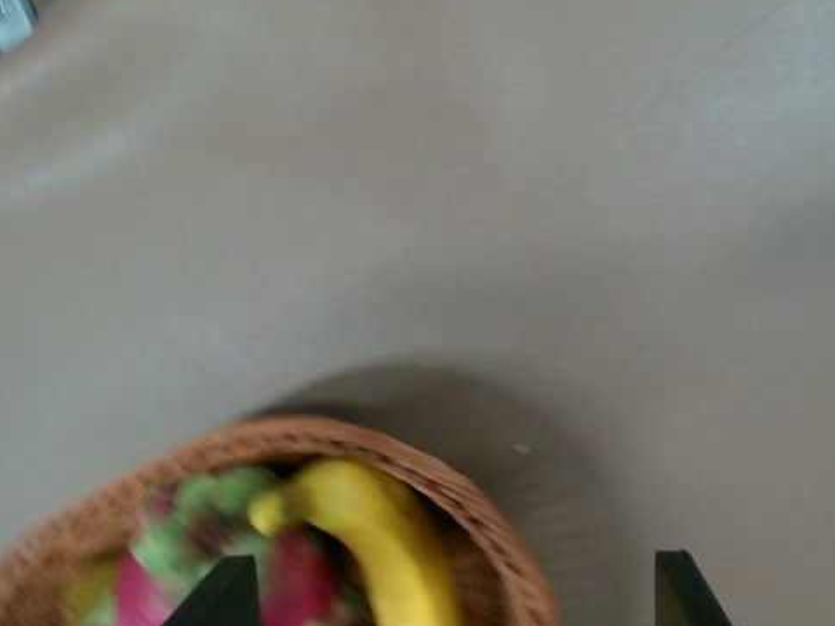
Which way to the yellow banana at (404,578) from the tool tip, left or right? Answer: left
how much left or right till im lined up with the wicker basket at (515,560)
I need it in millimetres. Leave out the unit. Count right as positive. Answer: 18
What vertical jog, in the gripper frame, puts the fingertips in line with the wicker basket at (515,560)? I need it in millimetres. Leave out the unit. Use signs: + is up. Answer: -66
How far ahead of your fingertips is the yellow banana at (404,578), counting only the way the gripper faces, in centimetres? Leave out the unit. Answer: 15.1
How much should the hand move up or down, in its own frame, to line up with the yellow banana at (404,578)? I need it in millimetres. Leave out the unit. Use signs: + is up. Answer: -83
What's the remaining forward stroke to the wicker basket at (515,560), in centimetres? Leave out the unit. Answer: 13.5
